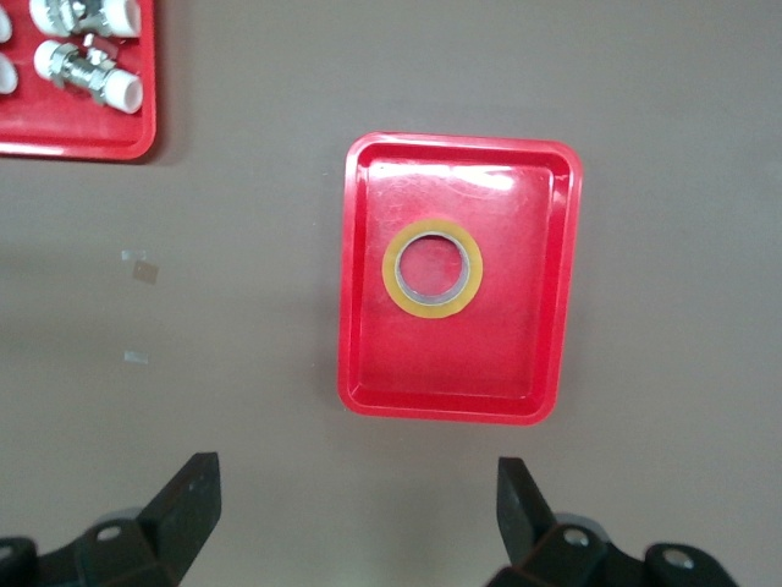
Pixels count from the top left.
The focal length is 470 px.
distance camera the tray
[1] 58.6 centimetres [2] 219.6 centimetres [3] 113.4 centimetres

[1]

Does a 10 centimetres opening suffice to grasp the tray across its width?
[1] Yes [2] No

[2]

